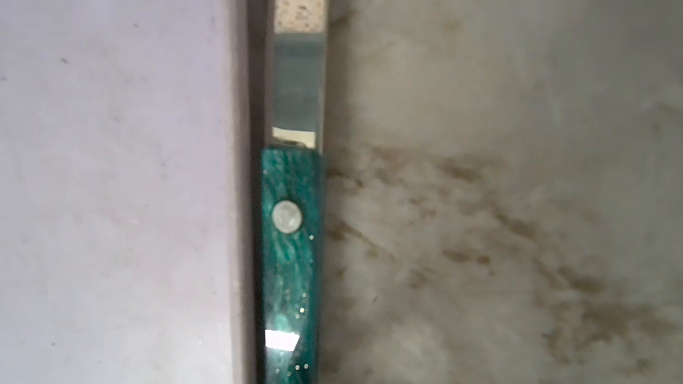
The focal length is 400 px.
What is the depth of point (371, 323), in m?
0.093
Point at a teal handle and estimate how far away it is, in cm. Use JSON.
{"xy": [292, 165], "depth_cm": 7.8}
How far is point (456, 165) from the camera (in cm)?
8.0
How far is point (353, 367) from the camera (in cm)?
9.7
